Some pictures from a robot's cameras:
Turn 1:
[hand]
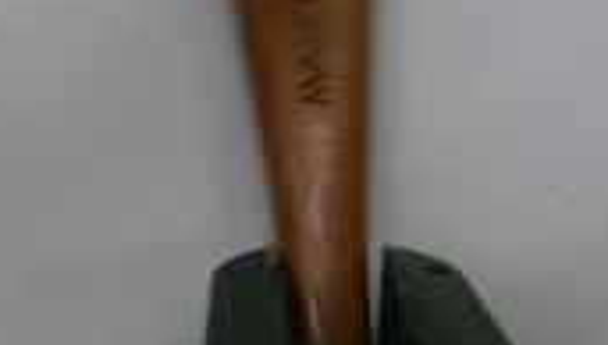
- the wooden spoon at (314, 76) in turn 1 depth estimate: 95 millimetres
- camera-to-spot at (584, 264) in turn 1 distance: 118 millimetres
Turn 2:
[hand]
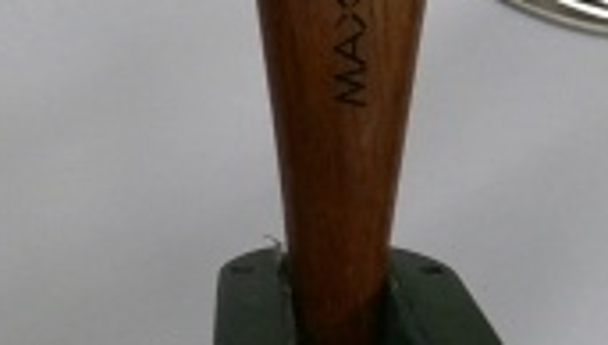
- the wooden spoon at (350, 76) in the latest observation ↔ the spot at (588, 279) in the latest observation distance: 143 millimetres
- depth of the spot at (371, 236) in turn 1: 98 millimetres
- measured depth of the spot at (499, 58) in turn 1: 126 millimetres
